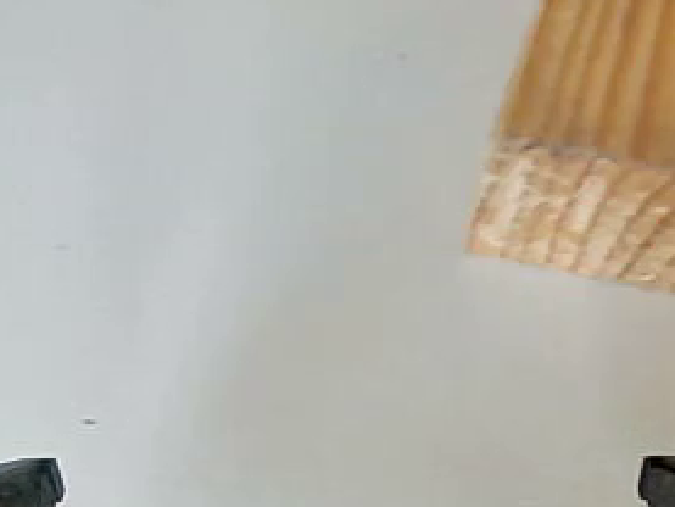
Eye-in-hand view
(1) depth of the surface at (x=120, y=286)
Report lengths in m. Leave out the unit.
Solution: 0.14
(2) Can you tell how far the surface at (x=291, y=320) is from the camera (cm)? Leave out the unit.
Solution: 13
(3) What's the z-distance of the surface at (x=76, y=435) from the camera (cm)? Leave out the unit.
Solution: 12
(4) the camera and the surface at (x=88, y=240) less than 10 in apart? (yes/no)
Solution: Yes.
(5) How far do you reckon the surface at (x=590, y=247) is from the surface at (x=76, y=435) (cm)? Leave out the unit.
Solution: 9
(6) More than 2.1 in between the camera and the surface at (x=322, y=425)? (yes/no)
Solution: Yes.
